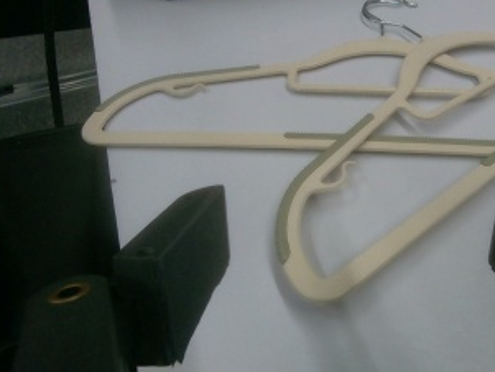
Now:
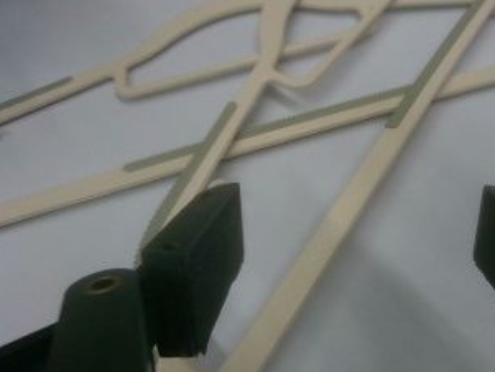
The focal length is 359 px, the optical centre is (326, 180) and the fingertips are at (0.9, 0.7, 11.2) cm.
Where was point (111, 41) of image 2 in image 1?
[290, 49]
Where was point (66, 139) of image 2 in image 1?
[247, 105]
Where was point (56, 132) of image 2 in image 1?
[242, 99]
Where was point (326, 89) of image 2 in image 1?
[440, 126]
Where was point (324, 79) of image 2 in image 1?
[441, 118]
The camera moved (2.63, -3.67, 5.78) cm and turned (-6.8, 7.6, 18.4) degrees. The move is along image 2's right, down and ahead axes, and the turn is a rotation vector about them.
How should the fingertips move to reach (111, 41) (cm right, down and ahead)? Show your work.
Match in image 1: (290, 49)
Lens distortion: small
Corrected for the turn = (290, 49) rotated by (6.8, -7.6, -18.4) degrees = (188, 22)
Shift in x = 188 − 111 = 77 px
Pixels from centre = 188 − 326 = -138 px
Depth = (focal length × move right − pixels from centre × move ahead) / shift = (359 × 2.63 − (-138) × 5.78) / 77 = (944.17 − (-797.64)) / 77 = 1741.81 / 77 = 22.6 cm
Right of the camera ≈ -13.7 cm
Down from the camera ≈ -8.8 cm
Offset = (right, down, depth) − fingertips = (-13.7, -8.8, 22.6) − (0.9, 0.7, 11.2) = (-14.6, -9.5, 11.4) cm
If I closed now, would that point be between the fingertips? no
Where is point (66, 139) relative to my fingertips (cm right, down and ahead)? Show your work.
Match in image 1: (247, 105)
Lens distortion: small
Corrected for the turn = (247, 105) rotated by (6.8, -7.6, -18.4) degrees = (164, 95)
Shift in x = 164 − 66 = 98 px
Pixels from centre = 164 − 326 = -162 px
Depth = (focal length × move right − pixels from centre × move ahead) / shift = (359 × 2.63 − (-162) × 5.78) / 98 = (944.17 − (-936.36)) / 98 = 1880.53 / 98 = 19.2 cm
Right of the camera ≈ -14.1 cm
Down from the camera ≈ -2.3 cm
Offset = (right, down, depth) − fingertips = (-14.1, -2.3, 19.2) − (0.9, 0.7, 11.2) = (-15.0, -3.0, 8.0) cm
If I closed now, would that point be between the fingertips? no
